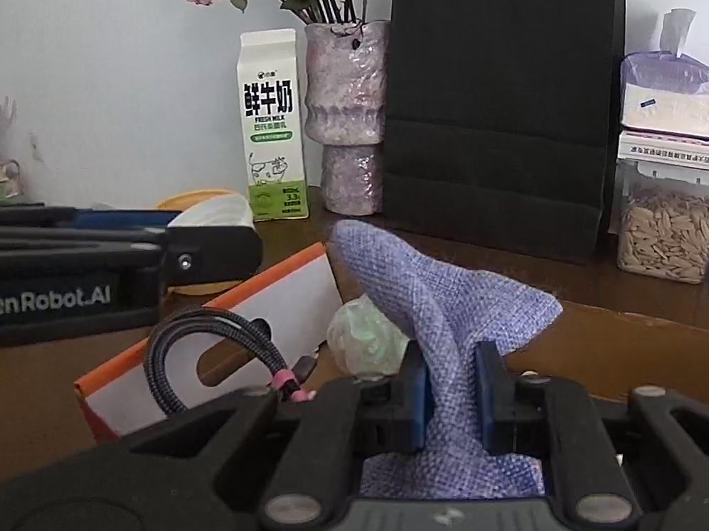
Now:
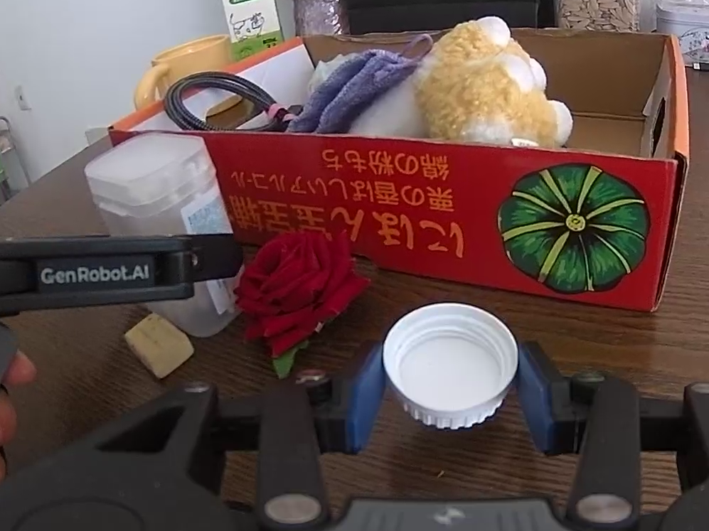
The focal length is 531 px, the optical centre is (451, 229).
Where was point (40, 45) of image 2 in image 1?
[60, 102]
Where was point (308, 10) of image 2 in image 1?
[339, 161]
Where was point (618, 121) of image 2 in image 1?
hidden
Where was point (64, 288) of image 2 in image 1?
on the gripper
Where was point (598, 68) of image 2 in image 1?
[677, 364]
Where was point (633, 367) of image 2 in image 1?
out of view
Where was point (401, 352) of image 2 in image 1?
out of view
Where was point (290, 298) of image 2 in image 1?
out of view
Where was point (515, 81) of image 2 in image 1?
out of view
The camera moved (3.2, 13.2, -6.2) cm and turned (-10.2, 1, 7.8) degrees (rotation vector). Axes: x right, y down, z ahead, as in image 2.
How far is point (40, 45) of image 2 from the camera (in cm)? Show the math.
In image 1: (60, 102)
Lens distortion: too large to triangulate
Depth ~ 108.2 cm
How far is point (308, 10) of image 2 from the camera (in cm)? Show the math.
In image 1: (339, 161)
Lens distortion: too large to triangulate
Depth ~ 68.1 cm
